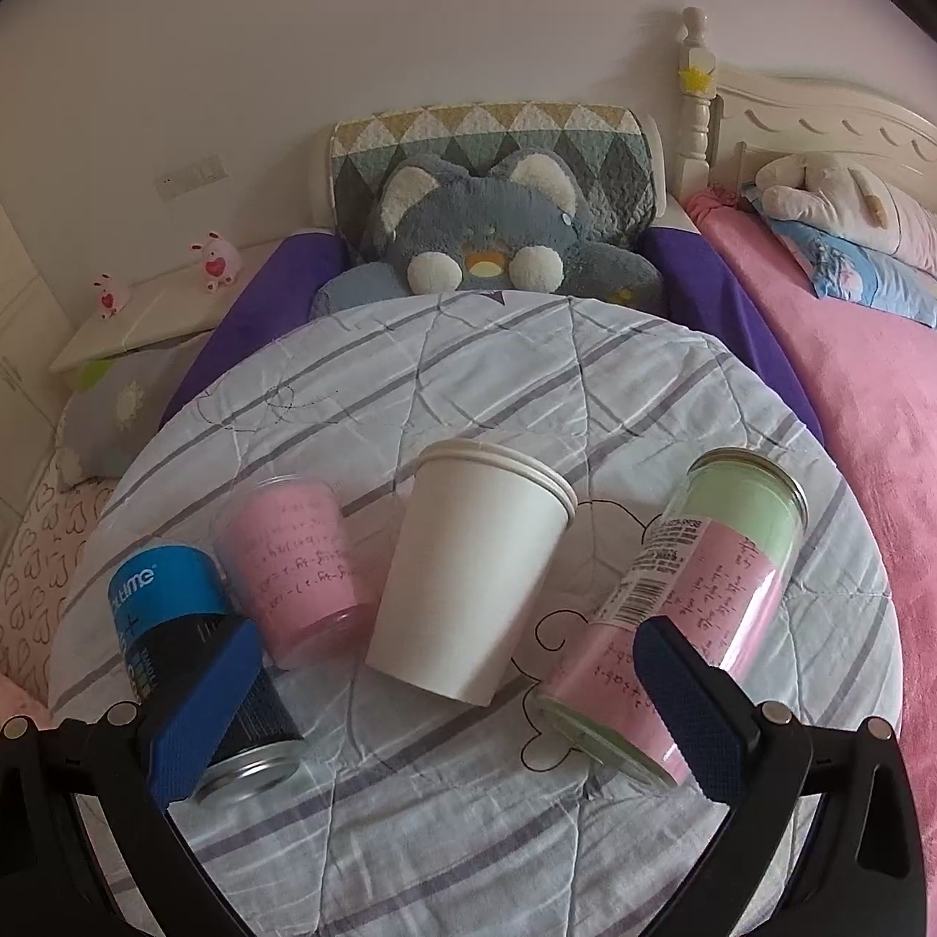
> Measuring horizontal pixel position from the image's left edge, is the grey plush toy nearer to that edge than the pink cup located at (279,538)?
no
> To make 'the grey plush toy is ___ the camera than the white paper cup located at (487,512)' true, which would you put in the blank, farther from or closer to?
farther from
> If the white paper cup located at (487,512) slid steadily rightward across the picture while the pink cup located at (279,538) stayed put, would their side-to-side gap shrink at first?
no
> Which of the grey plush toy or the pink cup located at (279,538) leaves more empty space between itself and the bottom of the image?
the grey plush toy
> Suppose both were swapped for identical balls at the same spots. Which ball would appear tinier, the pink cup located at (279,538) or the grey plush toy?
the grey plush toy
